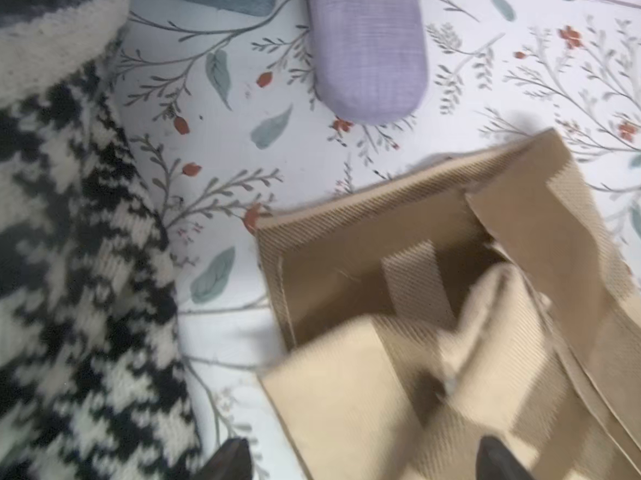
tool tip to the black-and-white knit at column 15, row 265 = 11.6 cm.
